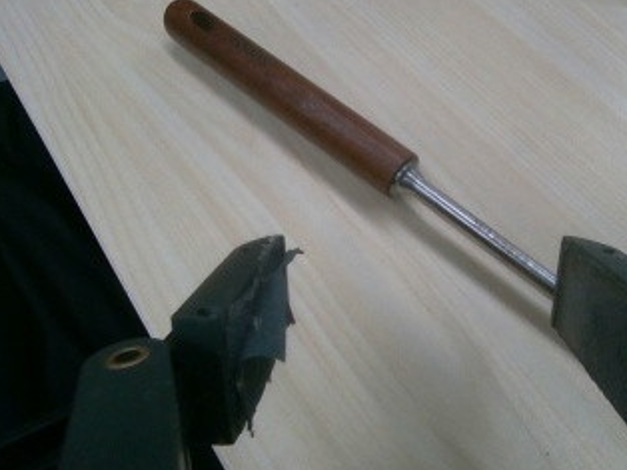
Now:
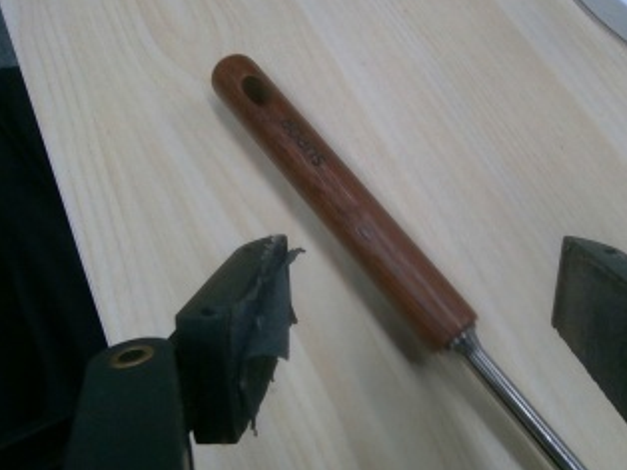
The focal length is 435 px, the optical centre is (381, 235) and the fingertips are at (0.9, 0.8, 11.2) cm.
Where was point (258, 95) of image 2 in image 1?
[206, 23]
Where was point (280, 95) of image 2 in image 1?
[224, 23]
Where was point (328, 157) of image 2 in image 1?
[272, 58]
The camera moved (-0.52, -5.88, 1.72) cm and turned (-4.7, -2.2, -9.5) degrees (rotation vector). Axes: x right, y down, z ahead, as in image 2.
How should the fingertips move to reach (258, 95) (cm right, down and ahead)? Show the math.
Same point in image 1: (206, 23)
Lens distortion: small
Without the rotation = (206, 23) rotated by (4.7, 2.2, 9.5) degrees = (259, -46)
Disparity in y = -46 - 95 = -141 px
Pixels from centre = -46 - 235 = -281 px
Depth = (focal length * move down - pixels from centre * move ahead) / disparity = (435 * (-5.88) - (-281) * 1.72) / (-141) = (-2557.8 - (-483.32)) / (-141) = -2074.48 / (-141) = 14.7 cm
Right of the camera = (x - centre x) * depth / focal length = (258 - 381) * 14.7 / 435 = -4.2 cm
Down from the camera = (y - centre y) * depth / focal length = (95 - 235) * 14.7 / 435 = -4.7 cm
From the fingertips = (right, down, depth) - fingertips = (-4.2, -4.7, 14.7) - (0.9, 0.8, 11.2) = (-5.1, -5.5, 3.5) cm
If I closed now, would that point be between the fingertips? no
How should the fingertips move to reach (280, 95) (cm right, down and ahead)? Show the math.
Same point in image 1: (224, 23)
Lens distortion: small
Without the rotation = (224, 23) rotated by (4.7, 2.2, 9.5) degrees = (277, -43)
Disparity in y = -43 - 95 = -138 px
Pixels from centre = -43 - 235 = -278 px
Depth = (focal length * move down - pixels from centre * move ahead) / disparity = (435 * (-5.88) - (-278) * 1.72) / (-138) = (-2557.8 - (-478.16)) / (-138) = -2079.64 / (-138) = 15.1 cm
Right of the camera = (x - centre x) * depth / focal length = (280 - 381) * 15.1 / 435 = -3.5 cm
Down from the camera = (y - centre y) * depth / focal length = (95 - 235) * 15.1 / 435 = -4.9 cm
From the fingertips = (right, down, depth) - fingertips = (-3.5, -4.9, 15.1) - (0.9, 0.8, 11.2) = (-4.4, -5.7, 3.9) cm
If I closed now, would that point be between the fingertips? no
